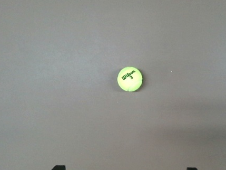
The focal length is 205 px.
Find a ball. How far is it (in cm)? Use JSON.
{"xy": [129, 80], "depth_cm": 54.3}
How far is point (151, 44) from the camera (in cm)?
59.2
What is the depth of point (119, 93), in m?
0.609
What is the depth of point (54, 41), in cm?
60.1
